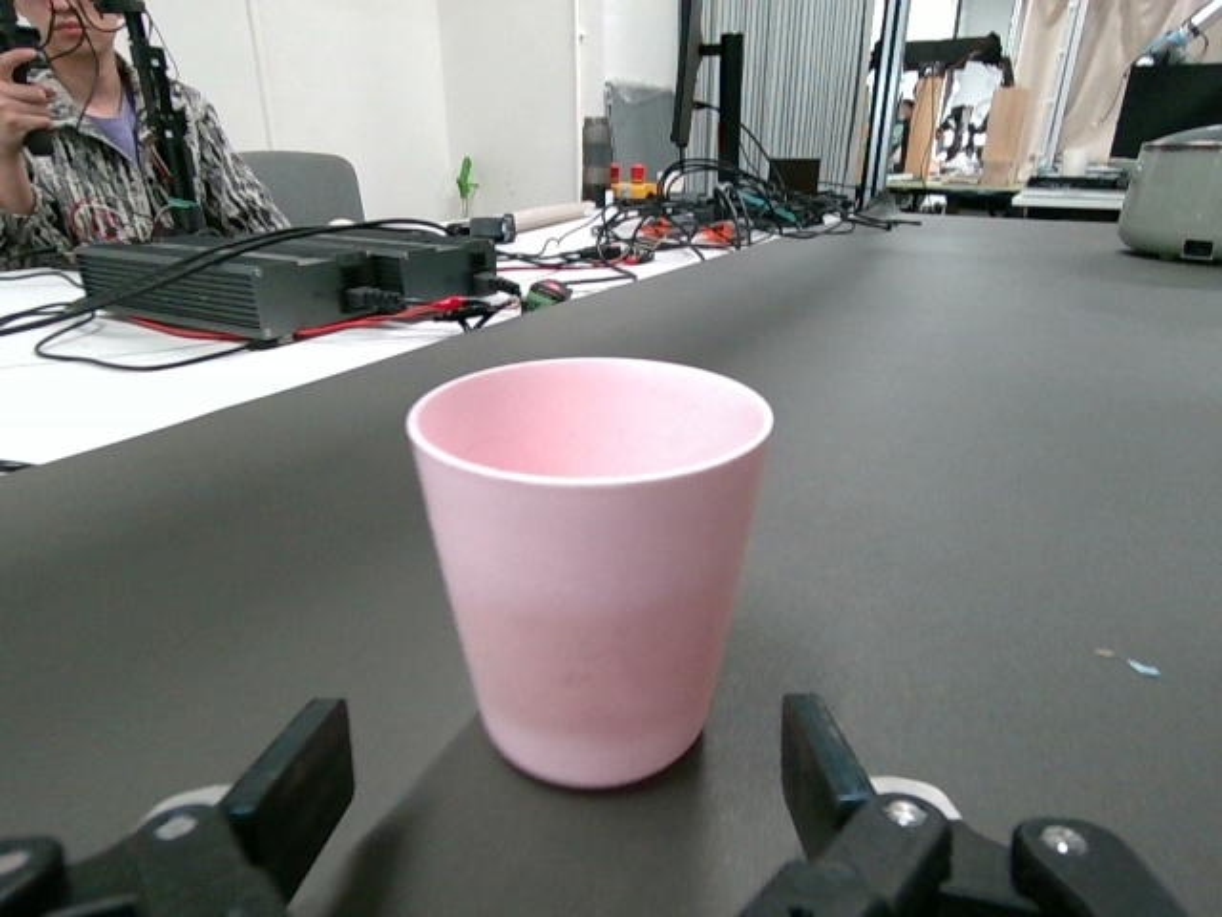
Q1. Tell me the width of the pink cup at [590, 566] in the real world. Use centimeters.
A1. About 6.5 centimeters across.

